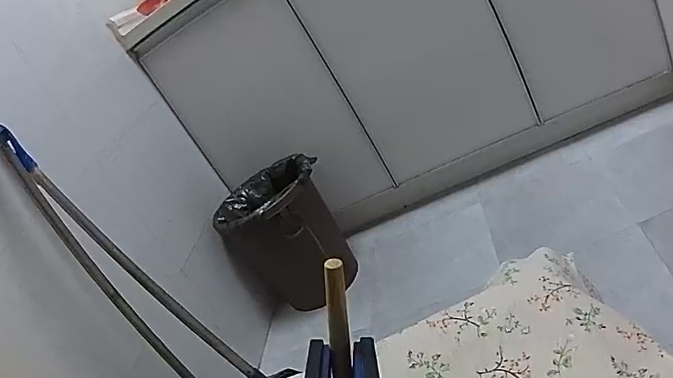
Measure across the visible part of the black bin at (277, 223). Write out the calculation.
Real span ≈ 22.9 cm
Opposite edges: (249, 266), (330, 212)
Span in pixels = sqrt((330 - 249)^2 + (266 - 212)^2) = 97 px
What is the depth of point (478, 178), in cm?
126.7
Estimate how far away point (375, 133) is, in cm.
120.8
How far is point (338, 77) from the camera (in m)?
1.129
